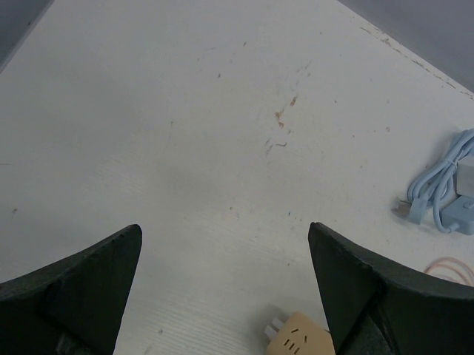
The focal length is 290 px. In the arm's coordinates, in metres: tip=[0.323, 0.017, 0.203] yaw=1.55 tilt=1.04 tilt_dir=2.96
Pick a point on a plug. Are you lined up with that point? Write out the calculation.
Plug: pixel (312, 336)
Where the gripper would land, going straight down: (185, 229)
Offset right in the picture ≈ 0.121 m
Offset up in the picture ≈ -0.105 m
Picture right, in the arm's axes = (cos(yaw), sin(yaw)) = (cos(1.55), sin(1.55)) = (0.021, 1.000)
Picture up, in the arm's axes = (-sin(yaw), cos(yaw)) = (-1.000, 0.021)
Move = offset right × picture right + offset up × picture up = 0.121 × (0.021, 1.000) + (-0.105) × (-1.000, 0.021) = (0.108, 0.119) m
Target = tip + move = (0.323, 0.017) + (0.108, 0.119) = (0.431, 0.136) m
Distance to move = √(0.108² + 0.119²) = 0.161 m
Lined up (within 0.02 m)? 0.161 ≥ 0.02, so no
